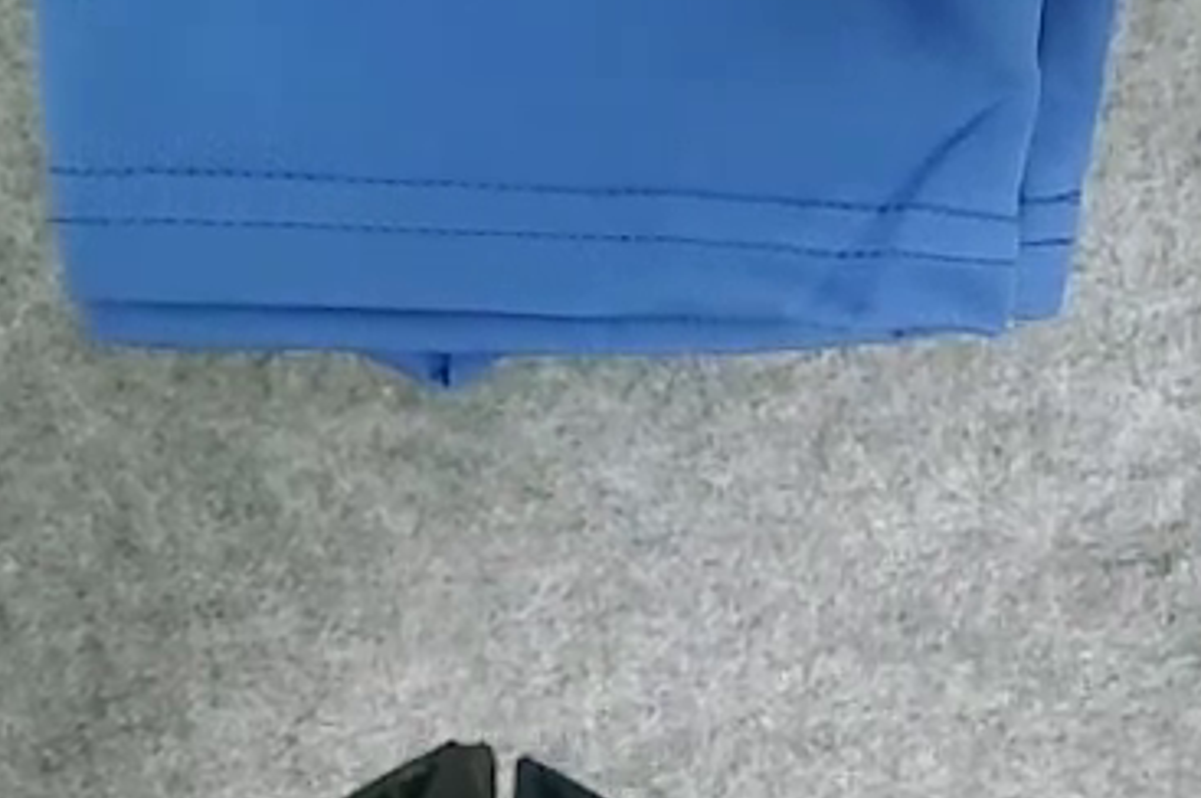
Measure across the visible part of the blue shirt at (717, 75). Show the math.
Actual size ≈ 15.1 cm
Edge pixels: (37, 75), (1104, 75)
Size in pixels = 1104 - 37 = 1067 px
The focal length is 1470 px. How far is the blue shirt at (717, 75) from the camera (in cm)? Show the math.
Depth = focal length * actual size / size in pixels = 1470 * 15.1 / 1067 = 20.8 cm
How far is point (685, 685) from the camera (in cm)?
26.1
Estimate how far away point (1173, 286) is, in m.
0.249
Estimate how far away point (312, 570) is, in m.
0.244
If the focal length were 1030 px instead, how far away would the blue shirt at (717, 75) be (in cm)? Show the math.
Depth = focal length * actual size / size in pixels = 1030 * 15.1 / 1067 = 14.6 cm
